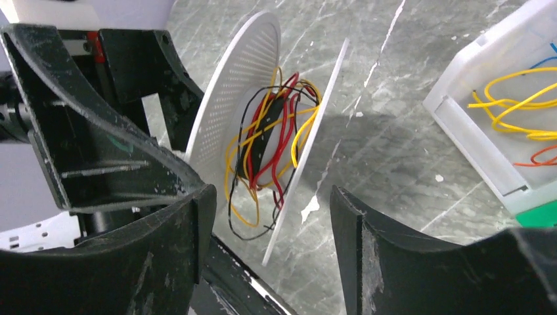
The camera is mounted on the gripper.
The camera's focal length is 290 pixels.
Operator: Give me the range from the camera to point column 422, row 135.
(A) 49.4 cm
(B) 17.9 cm
(C) 29.8 cm
(D) 82.1 cm
Robot: C
Operator: Length of the straight line joining point column 145, row 264 and point column 416, row 69?
(A) 32.2 cm
(B) 57.1 cm
Robot: A
Operator: For point column 458, row 19 and point column 219, row 230, whose distance to the camera is larger?
(A) point column 219, row 230
(B) point column 458, row 19
Robot: A
Operator: What's the straight distance from point column 190, row 247 over to point column 44, row 294?
(A) 6.2 cm
(B) 4.3 cm
Robot: A
